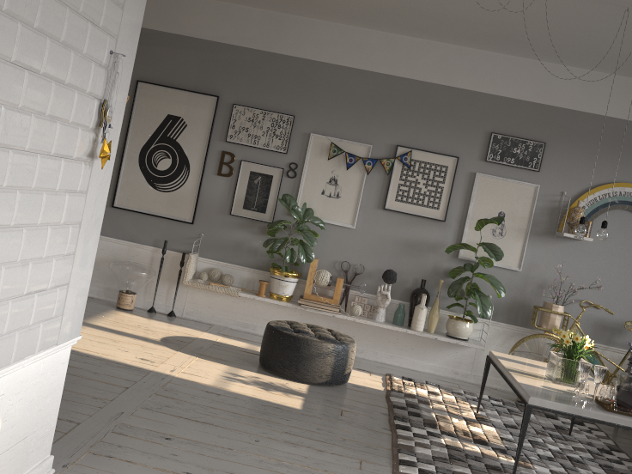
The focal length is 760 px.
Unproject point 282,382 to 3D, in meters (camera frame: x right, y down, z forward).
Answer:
(-0.25, 1.06, 5.55)

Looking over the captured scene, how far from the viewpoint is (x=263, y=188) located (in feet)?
23.3

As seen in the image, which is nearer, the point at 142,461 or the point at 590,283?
the point at 142,461

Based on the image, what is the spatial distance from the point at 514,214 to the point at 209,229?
284 centimetres

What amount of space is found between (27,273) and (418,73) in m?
5.15

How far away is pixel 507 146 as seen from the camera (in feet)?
22.8

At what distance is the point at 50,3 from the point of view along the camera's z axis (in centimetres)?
226

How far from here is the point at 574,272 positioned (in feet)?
22.8

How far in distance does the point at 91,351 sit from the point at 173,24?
339 centimetres

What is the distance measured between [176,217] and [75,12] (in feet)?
15.7

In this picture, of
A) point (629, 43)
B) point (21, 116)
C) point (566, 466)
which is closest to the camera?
point (21, 116)

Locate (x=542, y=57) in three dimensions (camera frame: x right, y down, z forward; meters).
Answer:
(2.02, -1.60, 6.80)

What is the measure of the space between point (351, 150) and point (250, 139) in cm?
96

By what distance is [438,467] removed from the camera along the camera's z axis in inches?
169

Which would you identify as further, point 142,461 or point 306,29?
point 306,29

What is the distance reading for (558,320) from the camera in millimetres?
6747

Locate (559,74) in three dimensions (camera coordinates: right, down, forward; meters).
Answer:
(2.20, -1.47, 6.91)

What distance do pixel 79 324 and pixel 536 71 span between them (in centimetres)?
518

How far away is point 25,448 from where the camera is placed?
2.89 meters

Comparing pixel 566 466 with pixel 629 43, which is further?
pixel 629 43

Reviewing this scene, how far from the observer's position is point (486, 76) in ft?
22.8

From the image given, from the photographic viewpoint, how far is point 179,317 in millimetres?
7166

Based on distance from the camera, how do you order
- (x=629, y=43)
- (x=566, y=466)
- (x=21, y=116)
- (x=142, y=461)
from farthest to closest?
(x=629, y=43)
(x=566, y=466)
(x=142, y=461)
(x=21, y=116)
